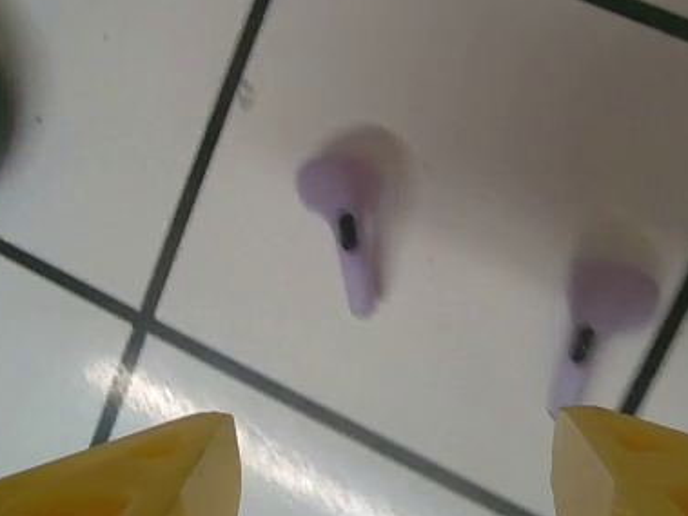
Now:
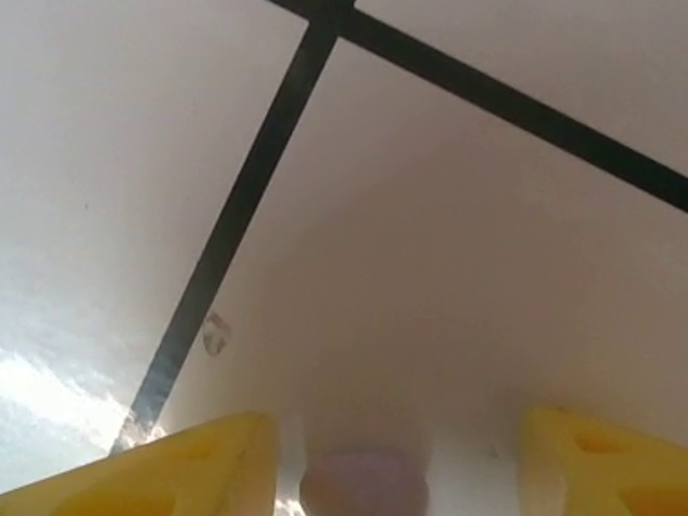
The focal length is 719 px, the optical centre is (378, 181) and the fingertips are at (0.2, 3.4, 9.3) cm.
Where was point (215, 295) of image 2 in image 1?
[242, 71]
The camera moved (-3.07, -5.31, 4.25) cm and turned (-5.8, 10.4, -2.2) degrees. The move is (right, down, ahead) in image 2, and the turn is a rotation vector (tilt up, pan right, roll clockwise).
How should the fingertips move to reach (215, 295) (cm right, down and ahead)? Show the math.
In image 1: (242, 71)
Lens distortion: small
Corrected for the turn = (242, 71) rotated by (5.8, -10.4, 2.2) degrees = (102, -21)
Shift in y = -21 - 295 = -316 px
Pixels from centre = -21 - 181 = -202 px
Depth = (focal length * move down - pixels from centre * move ahead) / shift = (719 * (-5.31) - (-202) * 4.25) / (-316) = (-3817.89 - (-858.5)) / (-316) = -2959.39 / (-316) = 9.4 cm
Right of the camera = (x - centre x) * depth / focal length = (215 - 378) * 9.4 / 719 = -2.1 cm
Down from the camera = (y - centre y) * depth / focal length = (295 - 181) * 9.4 / 719 = 1.5 cm
From the fingertips = (right, down, depth) - fingertips = (-2.1, 1.5, 9.4) - (0.2, 3.4, 9.3) = (-2.3, -1.9, 0.1) cm
Is that point where the fingertips would close? maybe
